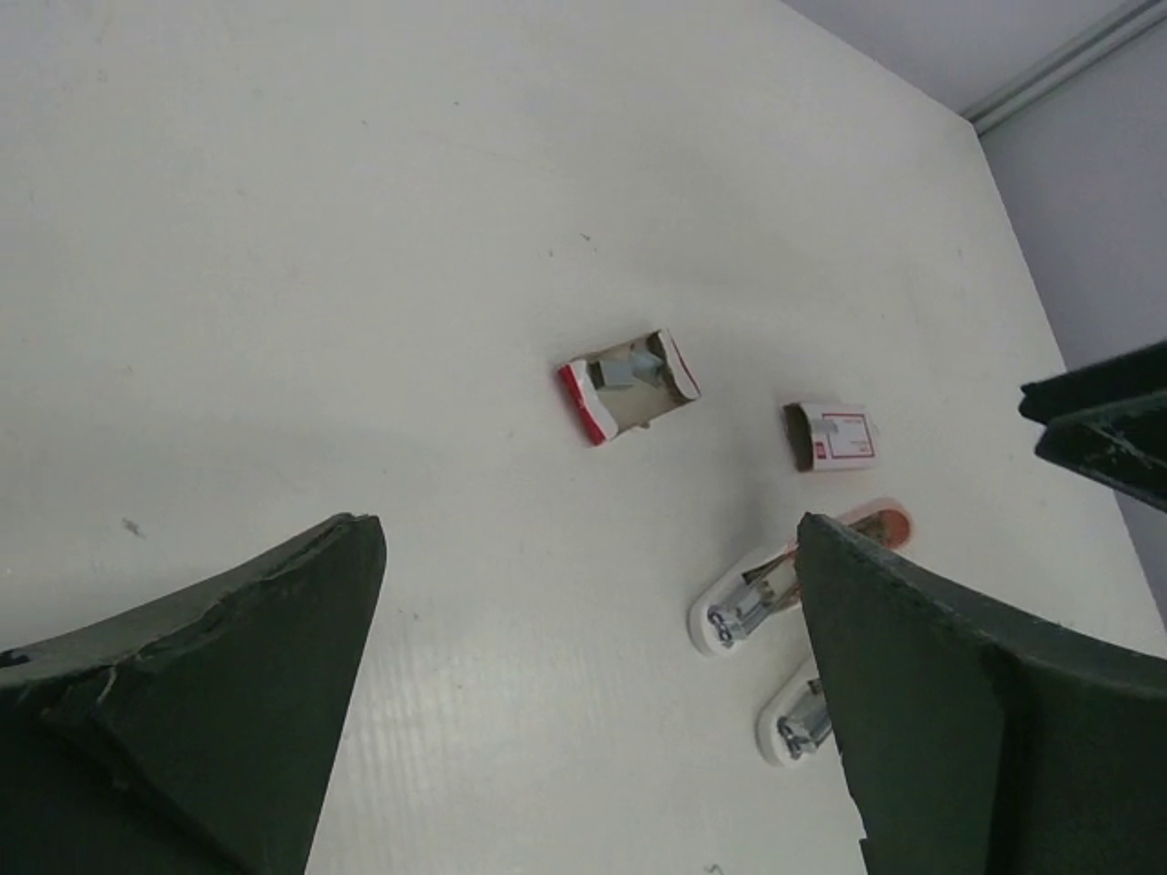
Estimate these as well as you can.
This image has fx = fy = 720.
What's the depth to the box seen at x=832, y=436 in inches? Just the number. 15.9
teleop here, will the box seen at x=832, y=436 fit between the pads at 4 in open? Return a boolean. True
